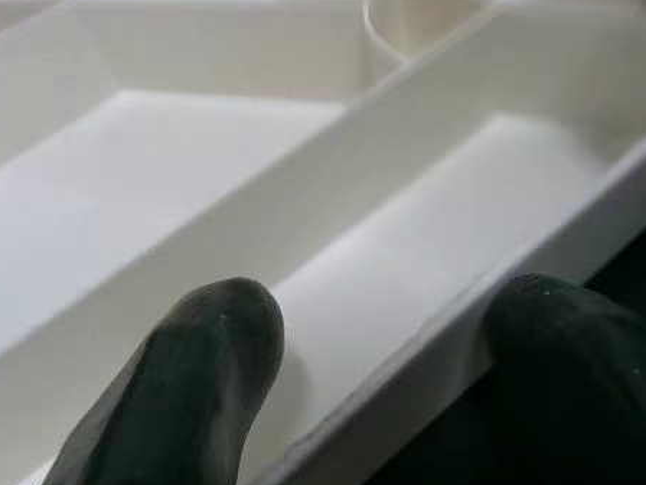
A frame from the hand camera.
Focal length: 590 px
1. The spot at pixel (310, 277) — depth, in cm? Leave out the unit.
12.9
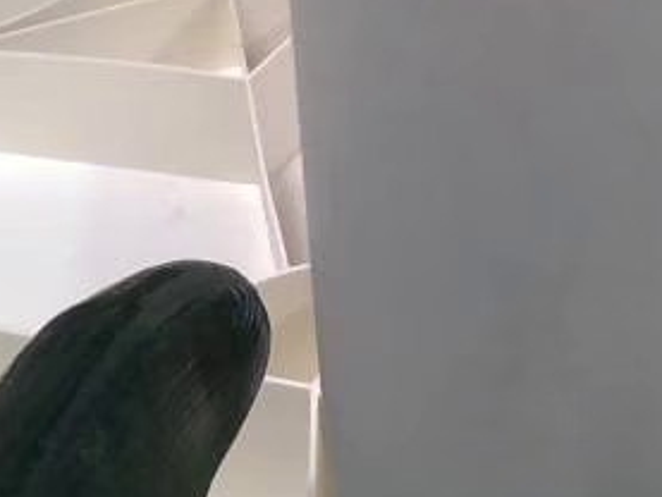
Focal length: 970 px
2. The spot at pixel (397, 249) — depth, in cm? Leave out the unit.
6.6
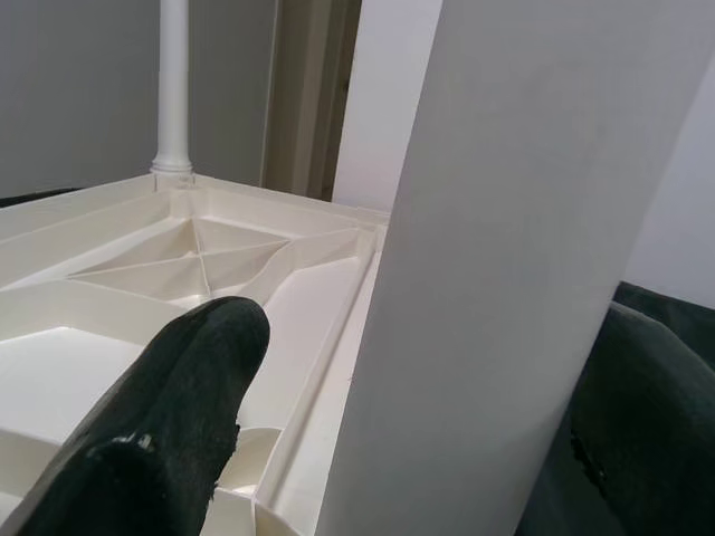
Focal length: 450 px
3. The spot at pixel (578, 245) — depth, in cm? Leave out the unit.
6.0
